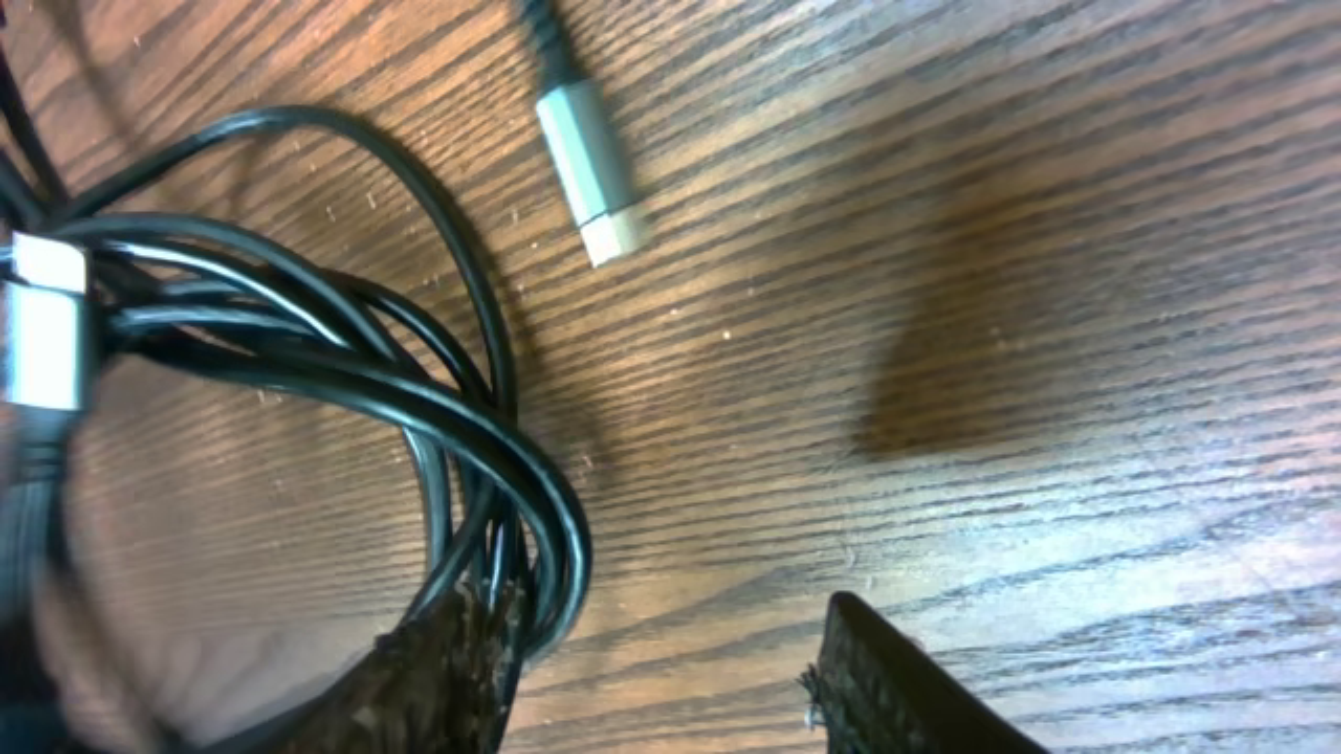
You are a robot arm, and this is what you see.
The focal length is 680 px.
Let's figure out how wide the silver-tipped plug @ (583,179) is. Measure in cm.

1.2 centimetres.

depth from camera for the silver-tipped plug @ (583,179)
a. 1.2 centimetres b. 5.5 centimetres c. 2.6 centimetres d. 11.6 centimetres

d

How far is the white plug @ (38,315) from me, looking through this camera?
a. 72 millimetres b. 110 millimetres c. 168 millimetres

b

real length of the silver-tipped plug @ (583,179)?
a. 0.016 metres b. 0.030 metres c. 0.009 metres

b

